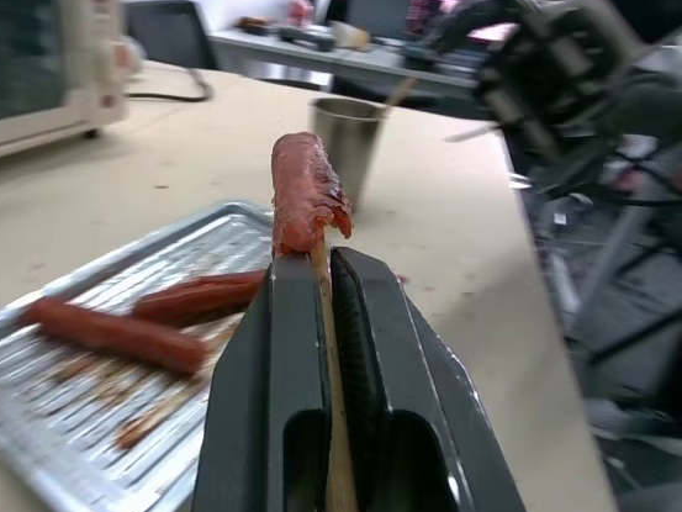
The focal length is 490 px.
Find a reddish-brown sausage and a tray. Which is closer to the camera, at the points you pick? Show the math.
Reddish-brown sausage: pixel (143, 341), depth ≈ 22.8 cm
Tray: pixel (99, 433), depth ≈ 19.1 cm
Compare the depths: 19.1 < 22.8
Answer: tray
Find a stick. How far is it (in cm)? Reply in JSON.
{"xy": [341, 491], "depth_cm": 6.4}
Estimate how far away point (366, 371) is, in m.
0.064
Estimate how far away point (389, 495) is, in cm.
6.1
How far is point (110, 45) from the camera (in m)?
0.443
